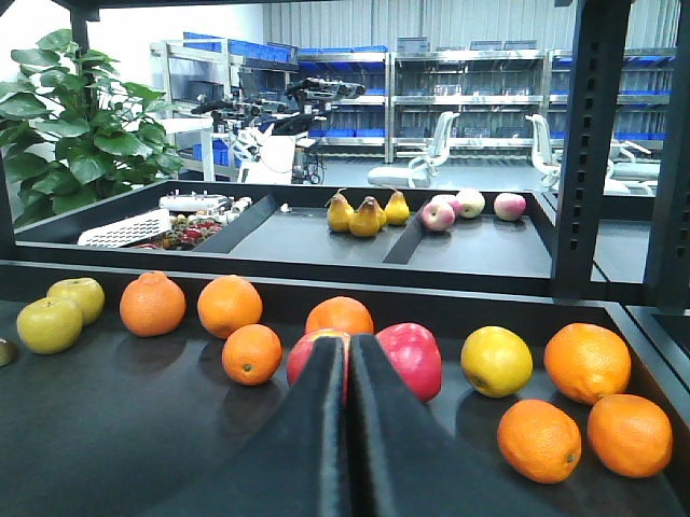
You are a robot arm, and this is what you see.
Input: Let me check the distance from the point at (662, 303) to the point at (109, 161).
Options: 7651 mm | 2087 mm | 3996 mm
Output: 2087 mm
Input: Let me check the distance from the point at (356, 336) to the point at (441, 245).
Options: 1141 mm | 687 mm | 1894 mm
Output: 1141 mm
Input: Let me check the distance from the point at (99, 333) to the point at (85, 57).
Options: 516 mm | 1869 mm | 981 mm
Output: 1869 mm
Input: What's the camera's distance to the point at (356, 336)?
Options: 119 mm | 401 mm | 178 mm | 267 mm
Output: 119 mm
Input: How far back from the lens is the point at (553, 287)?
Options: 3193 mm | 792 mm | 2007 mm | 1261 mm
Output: 792 mm
